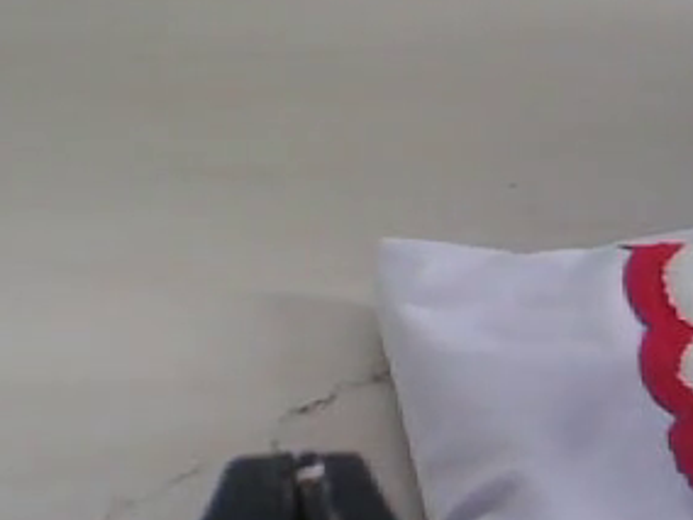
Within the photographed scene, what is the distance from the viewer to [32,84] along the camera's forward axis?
0.58 m

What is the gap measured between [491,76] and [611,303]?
0.22 metres

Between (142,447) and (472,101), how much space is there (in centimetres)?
25.4

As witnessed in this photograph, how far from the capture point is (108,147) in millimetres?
529

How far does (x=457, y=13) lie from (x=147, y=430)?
337 mm

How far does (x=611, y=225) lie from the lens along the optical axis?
1.540ft

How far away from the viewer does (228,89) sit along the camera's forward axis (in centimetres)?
57.1

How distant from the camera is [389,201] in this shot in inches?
19.22

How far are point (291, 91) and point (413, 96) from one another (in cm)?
5.8

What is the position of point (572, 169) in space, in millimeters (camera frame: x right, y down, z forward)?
(93, -38, 503)

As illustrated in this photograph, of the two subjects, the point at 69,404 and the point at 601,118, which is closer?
the point at 69,404

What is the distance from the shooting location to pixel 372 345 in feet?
1.36

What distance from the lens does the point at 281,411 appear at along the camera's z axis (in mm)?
388

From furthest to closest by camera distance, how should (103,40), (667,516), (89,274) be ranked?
(103,40), (89,274), (667,516)

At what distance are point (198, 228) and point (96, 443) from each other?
0.12m

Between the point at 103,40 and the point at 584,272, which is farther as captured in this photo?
the point at 103,40

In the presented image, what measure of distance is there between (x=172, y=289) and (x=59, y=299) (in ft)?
0.14

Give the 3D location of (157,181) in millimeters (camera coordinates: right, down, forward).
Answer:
(-80, -33, 505)

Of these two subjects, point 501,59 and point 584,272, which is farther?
point 501,59

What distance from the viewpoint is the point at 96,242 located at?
1.538 feet

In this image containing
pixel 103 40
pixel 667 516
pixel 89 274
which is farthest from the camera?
pixel 103 40

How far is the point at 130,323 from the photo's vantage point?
1.400ft

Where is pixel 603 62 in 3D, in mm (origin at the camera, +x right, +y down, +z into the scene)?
(123, -95, 583)
